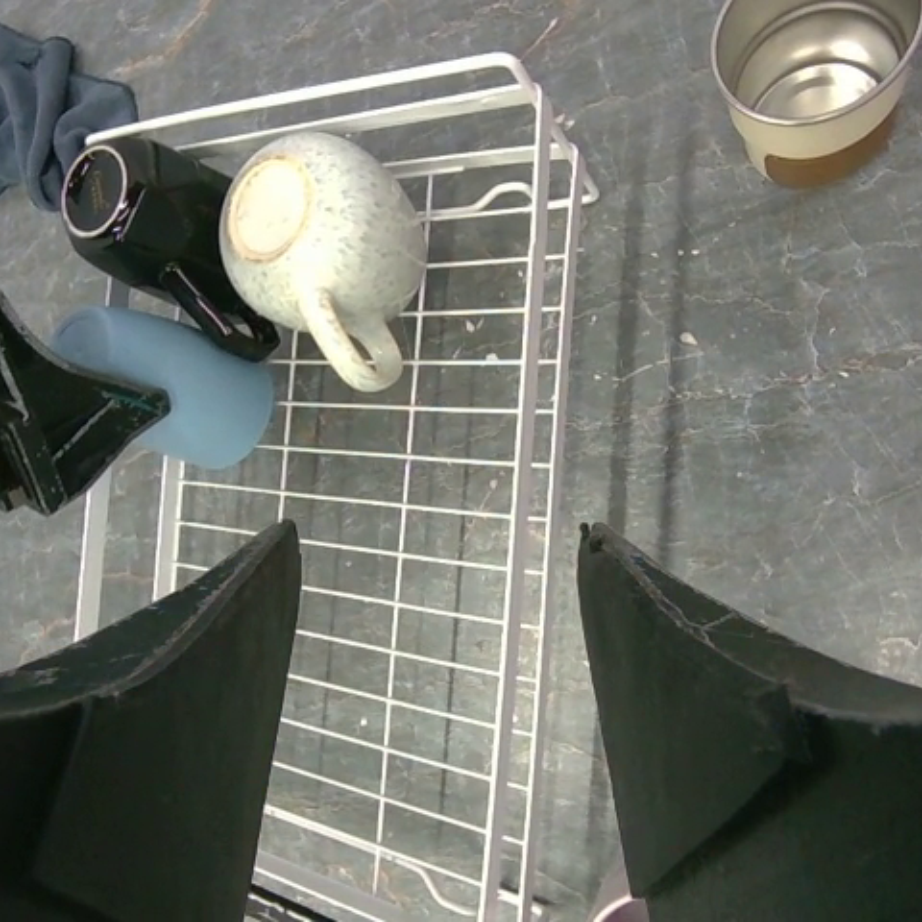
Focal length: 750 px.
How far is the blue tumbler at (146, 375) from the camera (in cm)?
38.6
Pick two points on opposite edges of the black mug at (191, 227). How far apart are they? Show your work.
Actual size ≈ 7.4 cm
Endpoints: (150, 292), (225, 176)
Size in the image = √((225 − 150)² + (292 − 176)²) = 138 px
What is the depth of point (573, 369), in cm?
41.6
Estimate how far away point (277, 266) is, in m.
0.348
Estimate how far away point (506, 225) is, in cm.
44.1
